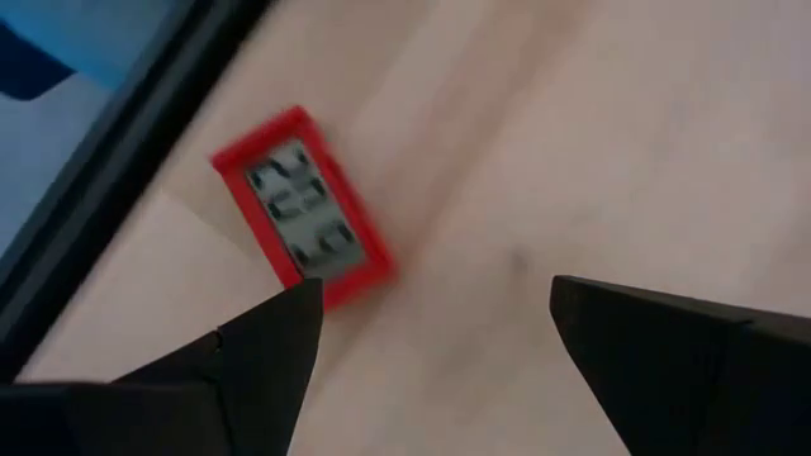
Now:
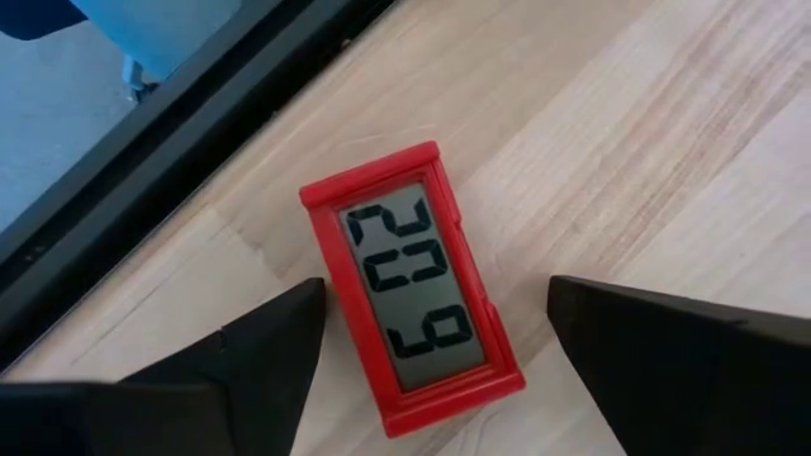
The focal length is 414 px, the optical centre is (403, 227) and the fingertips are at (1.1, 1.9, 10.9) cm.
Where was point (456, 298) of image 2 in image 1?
[337, 217]
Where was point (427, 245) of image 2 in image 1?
[310, 181]
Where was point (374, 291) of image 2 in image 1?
[278, 223]
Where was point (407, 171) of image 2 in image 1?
[285, 130]
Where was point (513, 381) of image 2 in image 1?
[387, 269]
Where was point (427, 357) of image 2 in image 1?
[326, 263]
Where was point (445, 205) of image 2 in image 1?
[316, 151]
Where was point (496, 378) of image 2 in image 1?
[378, 270]
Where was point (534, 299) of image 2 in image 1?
[401, 212]
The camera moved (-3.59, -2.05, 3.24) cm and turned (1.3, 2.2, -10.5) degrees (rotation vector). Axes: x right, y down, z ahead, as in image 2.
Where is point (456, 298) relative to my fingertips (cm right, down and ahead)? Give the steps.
Same point in image 1: (337, 217)
Lens distortion: small
Without the rotation = (337, 217) rotated by (-1.3, -2.2, 10.5) degrees = (323, 213)
Parallax in x = 323 - 456 = -133 px
Pixels from centre = 323 - 403 = -80 px
Depth = (focal length × move right - pixels from centre × move ahead) / parallax = (414 × (-3.59) - (-80) × 3.24) / (-133) = (-1486.26 - (-259.2)) / (-133) = -1227.06 / (-133) = 9.2 cm
Right of the camera = (x - centre x) × depth / focal length = (456 - 403) × 9.2 / 414 = 1.2 cm
Down from the camera = (y - centre y) × depth / focal length = (298 - 227) × 9.2 / 414 = 1.6 cm
Offset = (right, down, depth) - fingertips = (1.2, 1.6, 9.2) - (1.1, 1.9, 10.9) = (0.1, -0.3, -1.7) cm
If I closed now, would that point be between the fingertips? yes
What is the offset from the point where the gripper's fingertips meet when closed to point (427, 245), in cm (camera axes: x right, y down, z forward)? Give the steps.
Same point in image 1: (310, 181)
Lens distortion: small
Without the rotation = (310, 181) rotated by (-1.3, -2.2, 10.5) degrees = (303, 172)
Parallax in x = 303 - 427 = -124 px
Pixels from centre = 303 - 403 = -100 px
Depth = (focal length × move right - pixels from centre × move ahead) / parallax = (414 × (-3.59) - (-100) × 3.24) / (-124) = (-1486.26 - (-324)) / (-124) = -1162.26 / (-124) = 9.4 cm
Right of the camera = (x - centre x) × depth / focal length = (427 - 403) × 9.4 / 414 = 0.5 cm
Down from the camera = (y - centre y) × depth / focal length = (245 - 227) × 9.4 / 414 = 0.4 cm
Offset = (right, down, depth) - fingertips = (0.5, 0.4, 9.4) - (1.1, 1.9, 10.9) = (-0.6, -1.5, -1.5) cm
If I closed now, would that point be between the fingertips? no
